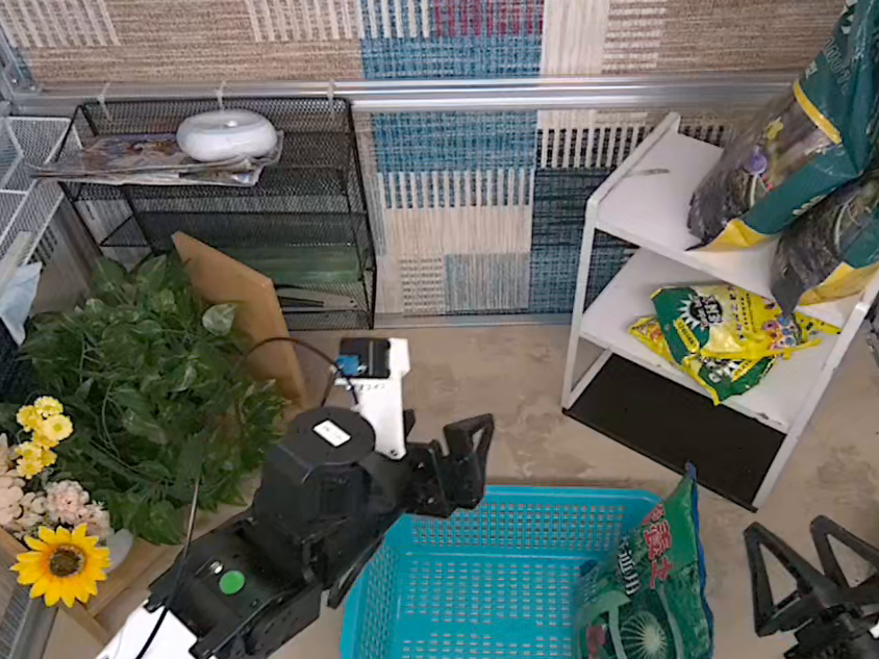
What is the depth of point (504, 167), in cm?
107.1
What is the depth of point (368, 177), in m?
1.07
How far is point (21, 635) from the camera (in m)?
0.97
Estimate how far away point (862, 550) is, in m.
0.61
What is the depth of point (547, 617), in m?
0.93
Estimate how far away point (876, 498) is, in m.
1.02
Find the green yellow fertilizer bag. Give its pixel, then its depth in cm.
(726, 339), 89.8 cm
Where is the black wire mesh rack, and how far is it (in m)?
(302, 224), 1.128 m
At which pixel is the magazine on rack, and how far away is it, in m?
(151, 157), 0.912 m
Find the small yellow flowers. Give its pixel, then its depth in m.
(46, 421), 0.713 m
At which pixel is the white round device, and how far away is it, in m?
(222, 133), 0.904 m
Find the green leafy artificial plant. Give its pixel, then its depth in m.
(150, 381), 0.827 m
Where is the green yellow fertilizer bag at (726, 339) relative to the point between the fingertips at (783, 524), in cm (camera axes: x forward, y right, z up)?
27.6, 4.2, 16.4
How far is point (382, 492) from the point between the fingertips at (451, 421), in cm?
13.5
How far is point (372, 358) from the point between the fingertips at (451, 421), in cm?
14.0
